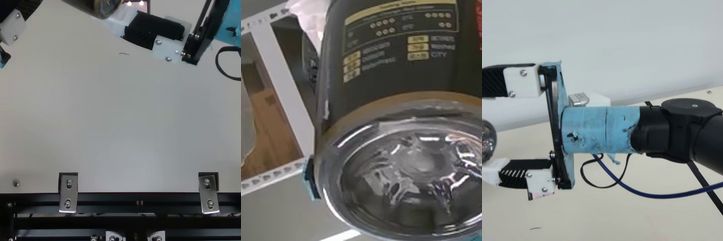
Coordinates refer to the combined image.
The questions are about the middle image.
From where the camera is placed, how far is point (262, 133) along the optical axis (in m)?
1.269

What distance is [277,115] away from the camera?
124.8 cm

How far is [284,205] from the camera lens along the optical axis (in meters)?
2.641

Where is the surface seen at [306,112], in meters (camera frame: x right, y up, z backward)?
(-0.133, 0.021, -1.185)

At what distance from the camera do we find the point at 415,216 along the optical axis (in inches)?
5.55

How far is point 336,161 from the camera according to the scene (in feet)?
0.403

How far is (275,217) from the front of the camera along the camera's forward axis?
266.0 cm

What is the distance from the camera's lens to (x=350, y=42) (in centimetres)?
13.4

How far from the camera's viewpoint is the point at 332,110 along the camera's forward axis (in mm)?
124

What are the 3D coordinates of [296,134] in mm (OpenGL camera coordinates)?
(-158, -32, -1206)

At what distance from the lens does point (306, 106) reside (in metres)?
1.186
